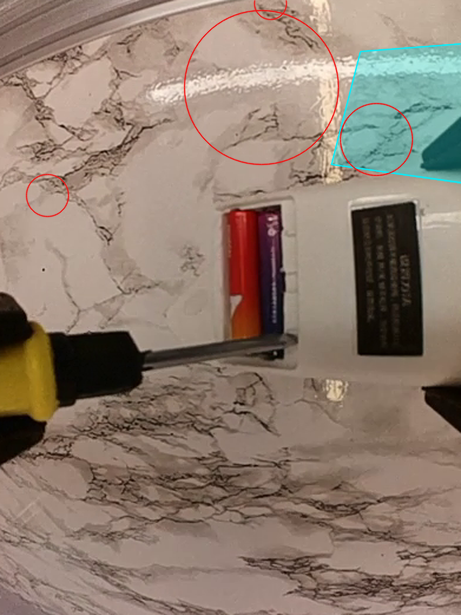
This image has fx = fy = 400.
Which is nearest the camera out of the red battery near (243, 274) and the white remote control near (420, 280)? white remote control
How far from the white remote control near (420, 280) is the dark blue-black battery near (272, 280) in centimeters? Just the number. 4.5
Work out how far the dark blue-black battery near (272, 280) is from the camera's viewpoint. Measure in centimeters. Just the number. 11.7
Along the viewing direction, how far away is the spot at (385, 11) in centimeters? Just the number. 15.1
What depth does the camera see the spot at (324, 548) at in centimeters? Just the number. 25.0
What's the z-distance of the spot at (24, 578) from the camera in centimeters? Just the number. 44.7
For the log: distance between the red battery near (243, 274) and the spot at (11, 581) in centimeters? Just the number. 67.9
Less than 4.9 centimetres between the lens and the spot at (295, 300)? no
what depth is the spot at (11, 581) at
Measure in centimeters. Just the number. 47.6
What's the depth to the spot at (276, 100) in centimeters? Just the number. 18.3
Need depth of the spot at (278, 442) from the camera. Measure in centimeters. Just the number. 23.6
